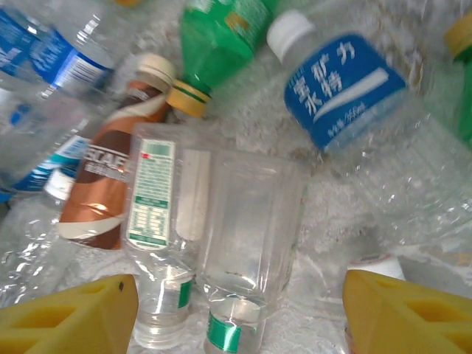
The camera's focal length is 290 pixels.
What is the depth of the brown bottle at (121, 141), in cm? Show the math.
Physical size: about 16.1 cm
Edges: (85, 244), (152, 54)
Size in the image = sqrt((152 - 85)^2 + (244 - 54)^2) = 201 px
Distance from the camera = focal length * physical size / size in the image = 290 * 16.1 / 201 = 23.2 cm
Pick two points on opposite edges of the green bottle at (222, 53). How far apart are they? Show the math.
Physical size: about 5.2 cm
Edges: (181, 38), (247, 62)
Size in the image = sqrt((247 - 181)^2 + (62 - 38)^2) = 70 px
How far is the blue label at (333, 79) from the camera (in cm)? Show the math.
Physical size: about 4.4 cm
Edges: (314, 54), (361, 115)
Size in the image = sqrt((361 - 314)^2 + (115 - 54)^2) = 77 px
Distance from the camera = focal length * physical size / size in the image = 290 * 4.4 / 77 = 16.6 cm
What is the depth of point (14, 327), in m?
0.062
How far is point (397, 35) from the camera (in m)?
0.207
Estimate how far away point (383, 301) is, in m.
0.070
